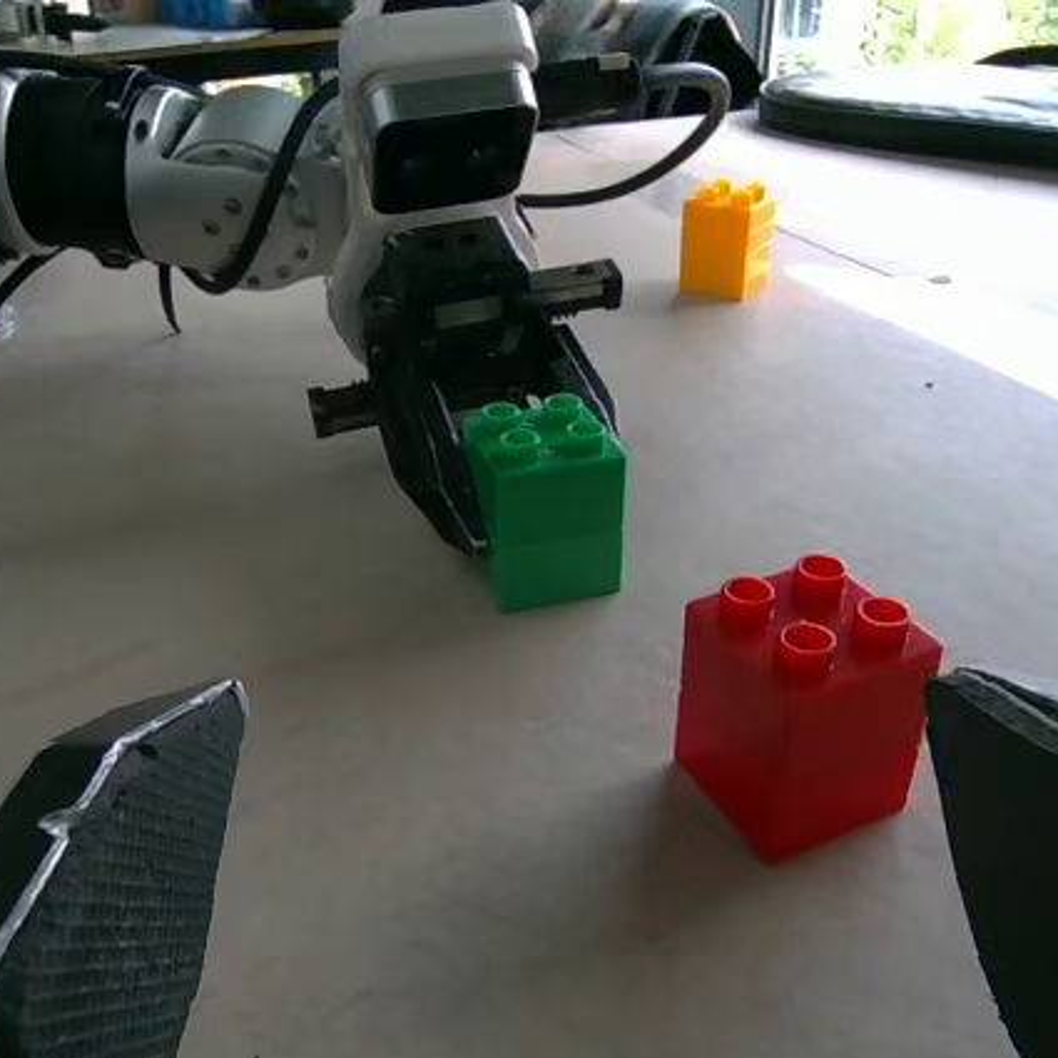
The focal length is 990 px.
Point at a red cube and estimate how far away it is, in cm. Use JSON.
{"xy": [805, 703], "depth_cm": 15.4}
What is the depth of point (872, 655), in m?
0.16
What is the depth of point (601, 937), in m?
0.16
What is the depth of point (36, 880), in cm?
6.3
